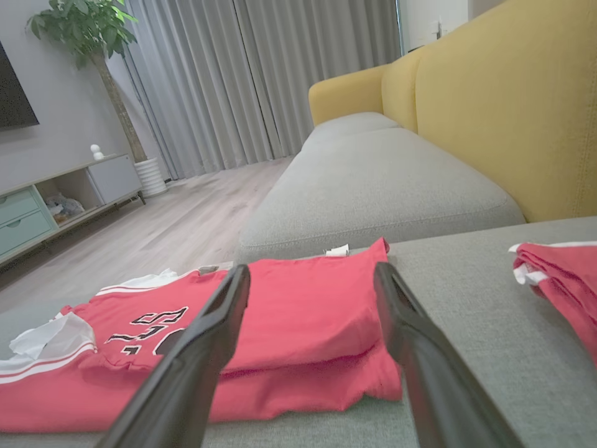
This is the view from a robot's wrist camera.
How far from the low cabinet at pixel x=9, y=214 is the wooden floor at pixel x=183, y=231? Reply in plain English. roughly 1.01 meters
What distance is the low cabinet at pixel x=9, y=214 from the camera at? Reply in plain English. That's 1.82 meters.
Hey, which is nearer the camera, the wooden floor at pixel x=183, y=231 or the potted plant at pixel x=86, y=28? Reply in plain English. Looks like the wooden floor.
What distance is the yellow backrest at pixel x=562, y=106 from the camera at? Reply in plain English. Roughly 0.44 meters.
Looking at this photo, what's the depth of pixel x=93, y=139? Reply in plain English. The camera is 2.95 meters from pixel x=93, y=139.
Which is nearer in depth, pixel x=240, y=213 or pixel x=295, y=38? Reply in plain English. Pixel x=240, y=213, by the look of it.
Report the depth value at pixel x=182, y=102. Reply in plain English. It's about 3.64 meters away.
